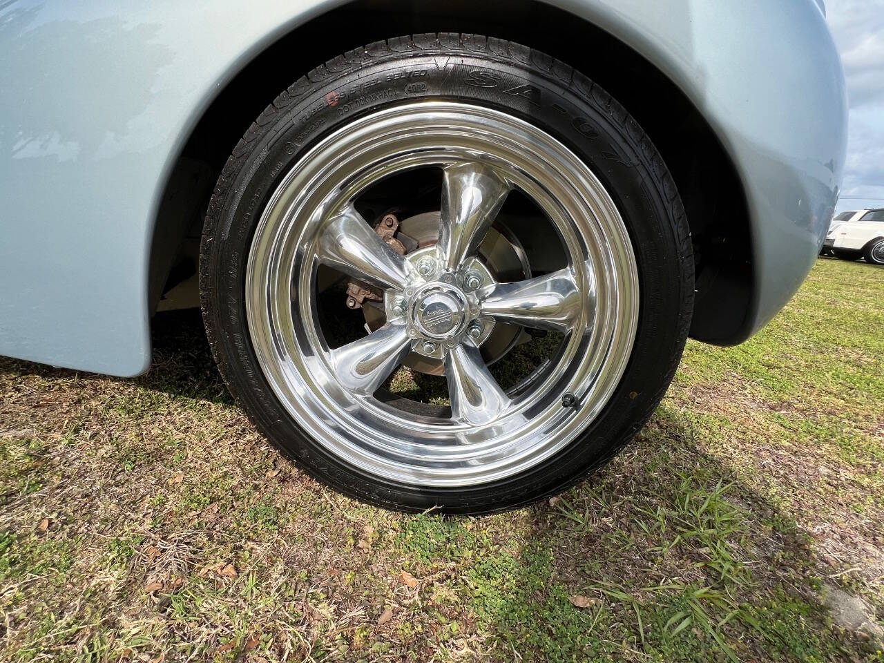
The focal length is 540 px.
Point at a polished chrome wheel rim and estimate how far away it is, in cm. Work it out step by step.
Pixel: (442, 298)
Edge pixels: (254, 237), (628, 356)
Apparent size = √((628 - 254)² + (356 - 237)²) = 392 px
Physical size ≈ 51.0 cm
Distance = focal length × physical size / apparent size = 540 × 51.0 / 392 = 70.3 cm
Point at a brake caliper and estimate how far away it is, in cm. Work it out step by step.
Pixel: (363, 287)
Edge pixels: (354, 309), (395, 215)
Apparent size = √((395 - 354)² + (309 - 215)²) = 103 px
Physical size ≈ 15.0 cm
Distance = focal length × physical size / apparent size = 540 × 15.0 / 103 = 78.6 cm
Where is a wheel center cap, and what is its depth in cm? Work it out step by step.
Pixel: (439, 312)
Edge pixels: (420, 332), (458, 293)
Apparent size = √((458 - 420)² + (332 - 293)²) = 54 px
Physical size ≈ 7.2 cm
Distance = focal length × physical size / apparent size = 540 × 7.2 / 54 = 72.0 cm
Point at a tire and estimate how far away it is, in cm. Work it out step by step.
Pixel: (458, 104)
Edge pixels: (204, 232), (691, 309)
Apparent size = √((691 - 204)² + (309 - 232)²) = 493 px
Physical size ≈ 58.9 cm
Distance = focal length × physical size / apparent size = 540 × 58.9 / 493 = 64.5 cm
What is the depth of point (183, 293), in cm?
86.7
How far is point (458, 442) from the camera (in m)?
0.734
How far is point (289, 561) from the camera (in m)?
0.643
